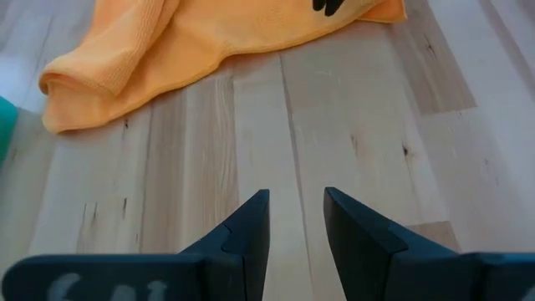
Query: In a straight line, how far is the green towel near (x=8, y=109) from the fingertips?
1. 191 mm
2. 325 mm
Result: 2
